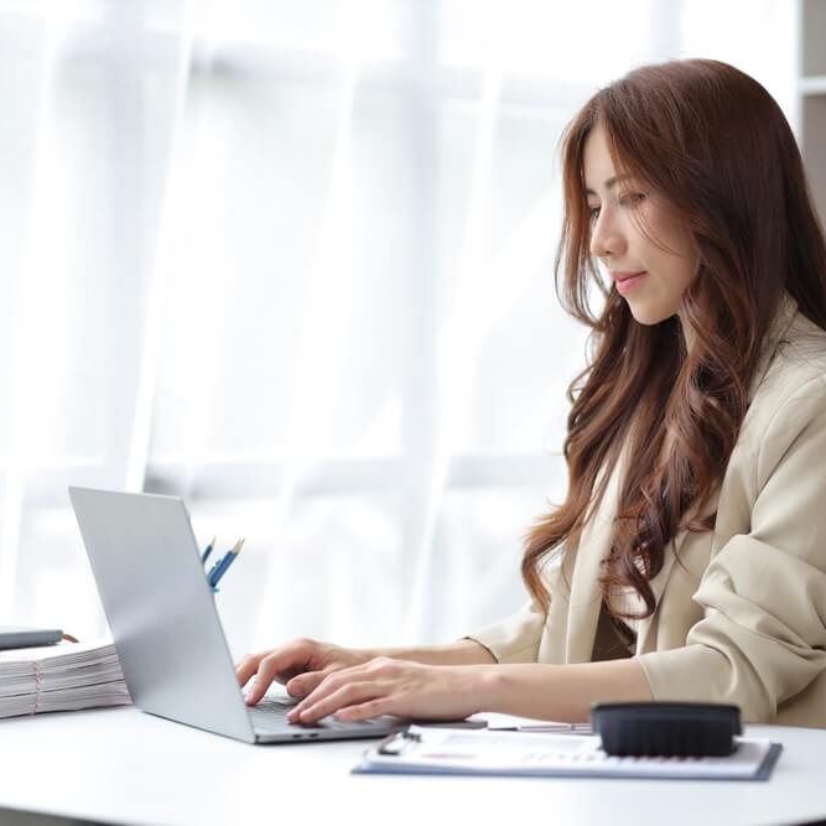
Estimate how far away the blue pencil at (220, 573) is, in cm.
294.5
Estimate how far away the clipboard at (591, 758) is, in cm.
266.0
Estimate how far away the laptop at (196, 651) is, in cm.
282.5
